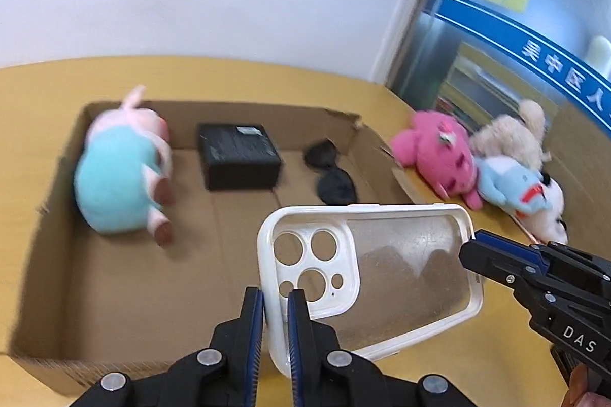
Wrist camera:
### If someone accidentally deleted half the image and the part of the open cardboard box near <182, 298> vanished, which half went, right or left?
left

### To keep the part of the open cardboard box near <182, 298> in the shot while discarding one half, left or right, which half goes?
right

